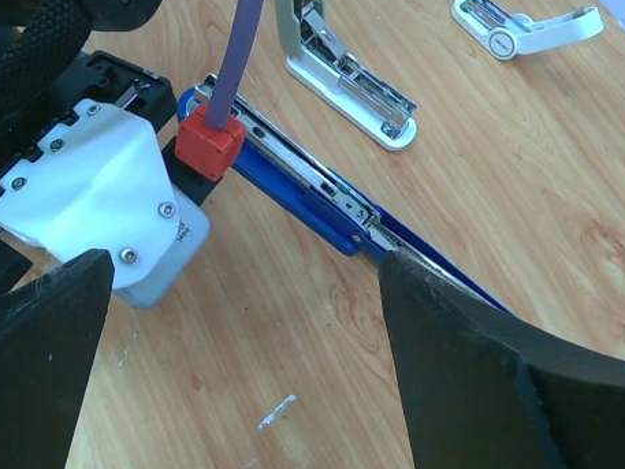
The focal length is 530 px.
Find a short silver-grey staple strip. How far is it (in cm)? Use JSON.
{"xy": [275, 412], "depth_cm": 29.5}
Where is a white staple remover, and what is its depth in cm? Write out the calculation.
Pixel: (524, 28)
Edges: (456, 22), (588, 39)
Size in the image = √((588 - 456)² + (39 - 22)²) = 133 px
Real size ≈ 9.9 cm
Distance = focal length · real size / size in the image = 530 · 9.9 / 133 = 39.5 cm
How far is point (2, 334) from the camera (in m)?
0.089
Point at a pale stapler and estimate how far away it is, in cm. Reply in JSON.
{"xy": [333, 62], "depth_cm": 35.7}
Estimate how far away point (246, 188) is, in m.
0.345
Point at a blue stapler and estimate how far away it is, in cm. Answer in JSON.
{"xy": [339, 198], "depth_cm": 32.1}
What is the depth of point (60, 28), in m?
0.123
